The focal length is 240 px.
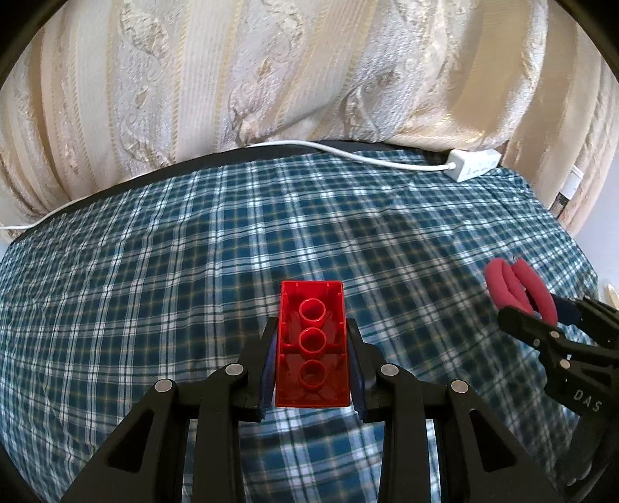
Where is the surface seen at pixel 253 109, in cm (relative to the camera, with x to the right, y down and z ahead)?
(-7.6, -20.6, 26.7)

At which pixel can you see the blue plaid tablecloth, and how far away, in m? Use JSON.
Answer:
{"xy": [193, 271], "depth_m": 0.178}

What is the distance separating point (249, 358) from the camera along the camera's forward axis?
84 mm

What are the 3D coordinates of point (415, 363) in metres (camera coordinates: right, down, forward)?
(0.070, 0.067, 0.137)

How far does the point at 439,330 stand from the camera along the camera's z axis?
15.2 cm

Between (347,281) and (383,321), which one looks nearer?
(383,321)

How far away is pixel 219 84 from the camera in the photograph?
0.224 m

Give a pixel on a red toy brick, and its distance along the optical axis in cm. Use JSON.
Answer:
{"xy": [311, 344], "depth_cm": 10.8}

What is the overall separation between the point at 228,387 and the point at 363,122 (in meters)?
0.334

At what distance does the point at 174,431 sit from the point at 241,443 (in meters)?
0.073

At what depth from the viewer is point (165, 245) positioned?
19.6 cm

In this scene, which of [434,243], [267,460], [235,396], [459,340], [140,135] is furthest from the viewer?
[140,135]

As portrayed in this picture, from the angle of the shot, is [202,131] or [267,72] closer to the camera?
[267,72]

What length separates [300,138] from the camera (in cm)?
32.4

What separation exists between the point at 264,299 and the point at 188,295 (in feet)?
0.199

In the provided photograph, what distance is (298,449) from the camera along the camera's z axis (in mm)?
102

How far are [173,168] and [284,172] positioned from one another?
17.5cm

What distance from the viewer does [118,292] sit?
160 mm

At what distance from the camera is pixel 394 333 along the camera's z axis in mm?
152

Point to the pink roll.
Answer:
(518, 288)
